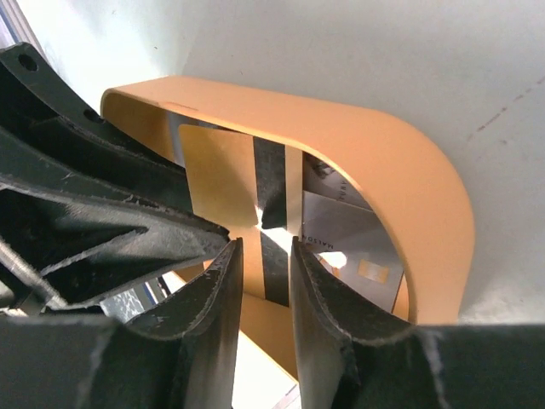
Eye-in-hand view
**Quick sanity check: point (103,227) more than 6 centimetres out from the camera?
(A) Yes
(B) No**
(A)

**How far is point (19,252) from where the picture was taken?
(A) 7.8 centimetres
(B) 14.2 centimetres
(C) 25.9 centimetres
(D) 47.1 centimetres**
(B)

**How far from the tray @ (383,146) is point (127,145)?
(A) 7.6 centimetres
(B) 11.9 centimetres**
(B)

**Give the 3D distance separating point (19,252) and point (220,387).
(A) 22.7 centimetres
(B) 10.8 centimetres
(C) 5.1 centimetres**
(B)

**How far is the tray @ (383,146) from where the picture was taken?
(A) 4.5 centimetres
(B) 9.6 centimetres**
(B)

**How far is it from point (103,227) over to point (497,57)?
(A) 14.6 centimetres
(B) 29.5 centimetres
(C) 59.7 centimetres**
(A)

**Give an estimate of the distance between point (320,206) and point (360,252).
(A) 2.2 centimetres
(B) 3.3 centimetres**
(A)

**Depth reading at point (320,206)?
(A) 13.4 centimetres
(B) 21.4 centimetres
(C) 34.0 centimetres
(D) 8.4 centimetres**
(A)

